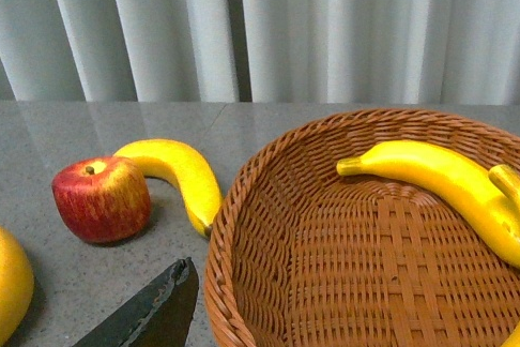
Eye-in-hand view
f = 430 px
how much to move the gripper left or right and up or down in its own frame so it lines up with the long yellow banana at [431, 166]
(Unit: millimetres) 87 millimeters to the right, 112 millimeters down
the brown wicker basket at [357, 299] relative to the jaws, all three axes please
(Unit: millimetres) 16 millimeters to the right, 146 millimeters down, 127 millimeters forward
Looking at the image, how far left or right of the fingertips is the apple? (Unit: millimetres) 176 millimeters to the left
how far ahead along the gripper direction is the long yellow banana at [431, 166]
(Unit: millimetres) 247 millimeters
